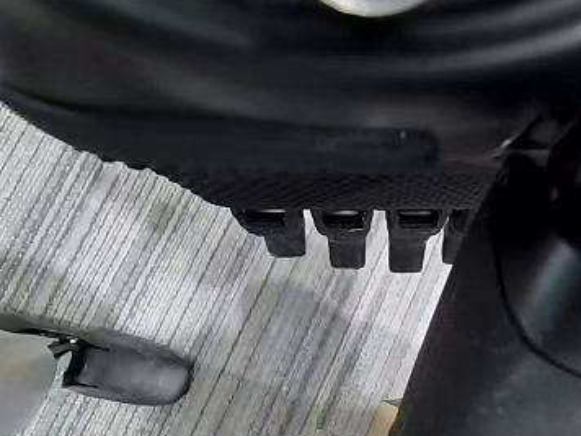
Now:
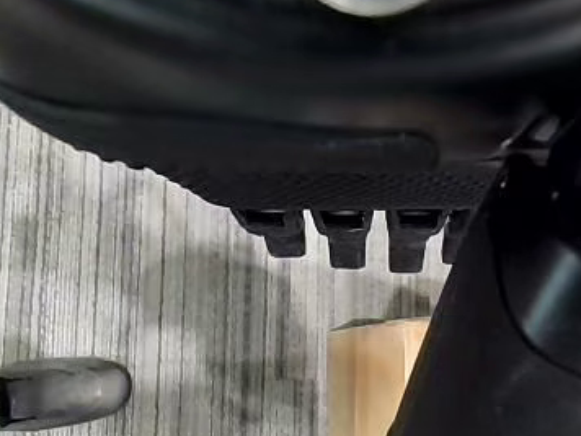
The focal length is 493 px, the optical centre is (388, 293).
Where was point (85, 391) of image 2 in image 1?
[150, 377]
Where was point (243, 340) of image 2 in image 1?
[299, 380]
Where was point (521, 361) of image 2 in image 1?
on the gripper
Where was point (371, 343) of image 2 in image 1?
hidden
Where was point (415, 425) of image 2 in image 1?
on the gripper
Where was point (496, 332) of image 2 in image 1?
on the gripper
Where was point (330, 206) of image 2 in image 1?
on the gripper
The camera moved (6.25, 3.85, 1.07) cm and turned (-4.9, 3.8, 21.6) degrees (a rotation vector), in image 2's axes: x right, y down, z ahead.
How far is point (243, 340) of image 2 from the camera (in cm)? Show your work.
In image 1: (299, 380)
Lens distortion: small
Without the rotation = (299, 380) rotated by (4.9, -3.8, -21.6) degrees = (298, 371)
Shift in x = 298 − 243 = 55 px
Pixels from centre = 298 − 388 = -90 px
Depth = (focal length × move right − pixels from centre × move ahead) / shift = (493 × 6.25 − (-90) × 1.07) / 55 = (3081.25 − (-96.3)) / 55 = 3177.55 / 55 = 57.8 cm
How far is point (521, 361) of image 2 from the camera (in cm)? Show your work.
In image 1: it moves with the camera, so can't triangulate
Depth by eye ≈ 6.7 cm
